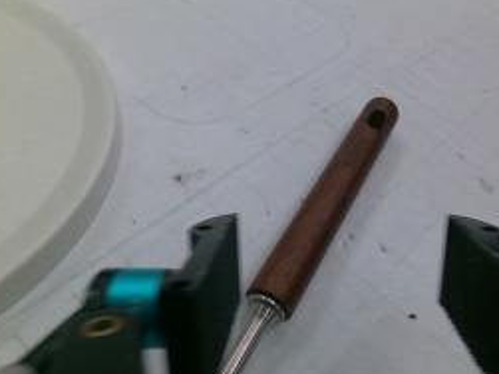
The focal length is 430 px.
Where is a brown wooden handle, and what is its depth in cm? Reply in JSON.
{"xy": [283, 277], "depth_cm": 14.9}
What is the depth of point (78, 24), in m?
0.22
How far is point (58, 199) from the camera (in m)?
0.15
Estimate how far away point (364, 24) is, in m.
0.28
